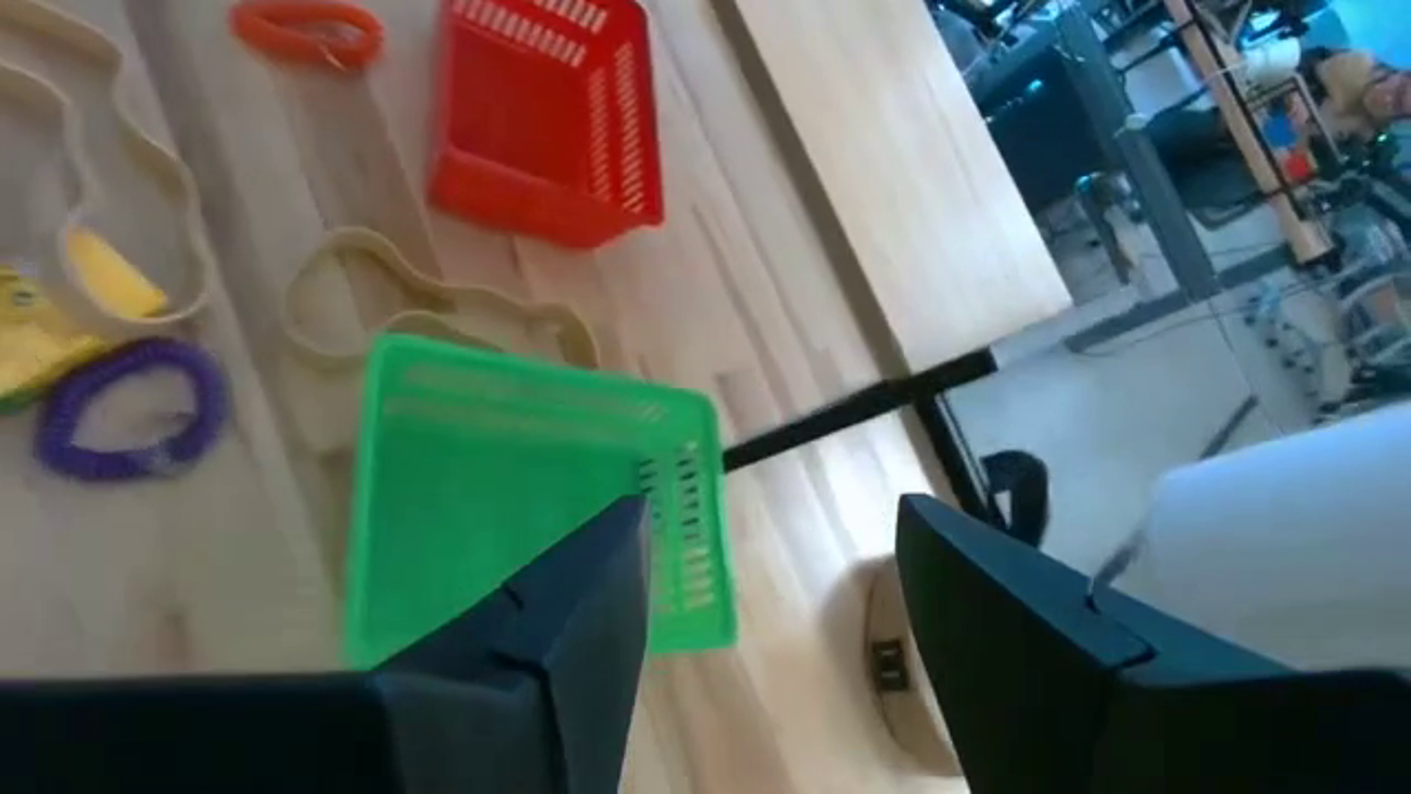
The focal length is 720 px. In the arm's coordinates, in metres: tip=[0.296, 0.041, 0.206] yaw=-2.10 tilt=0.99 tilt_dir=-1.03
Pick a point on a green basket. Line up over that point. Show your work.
Green basket: at (530, 497)
Spot straight below the gripper: (406, 653)
Offset right in the picture ≈ 0.041 m
Offset up in the picture ≈ 0.070 m
Picture right, in the arm's axes = (cos(yaw), sin(yaw)) = (cos(-2.10), sin(-2.10)) = (-0.505, -0.863)
Picture up, in the arm's axes = (-sin(yaw), cos(yaw)) = (0.863, -0.505)
Move = offset right * picture right + offset up * picture up = 0.041 * (-0.505, -0.863) + 0.070 * (0.863, -0.505) = (0.040, -0.071) m
Goal = tip + move = (0.296, 0.041) + (0.040, -0.071) = (0.336, -0.030) m
Distance to move = sqrt(0.040^2 + (-0.071)^2) = 0.081 m
Lined up already (within 0.02 m)? 0.081 >= 0.02, so no
